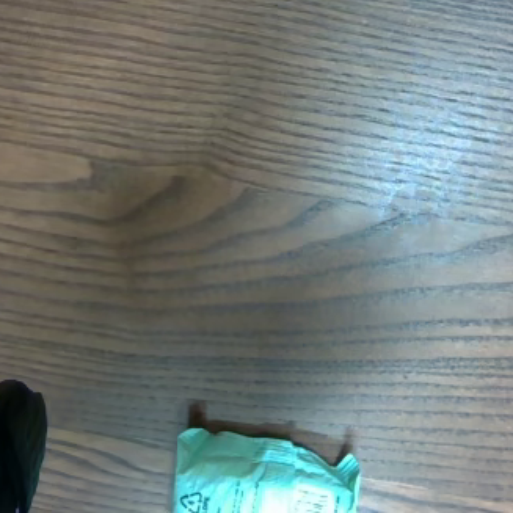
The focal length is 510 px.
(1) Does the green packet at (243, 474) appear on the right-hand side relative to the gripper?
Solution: No.
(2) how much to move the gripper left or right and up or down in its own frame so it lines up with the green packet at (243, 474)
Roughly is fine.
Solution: Left by 1 in, then down by 4 in.
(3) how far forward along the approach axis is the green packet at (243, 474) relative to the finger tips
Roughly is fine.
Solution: About 3 in.
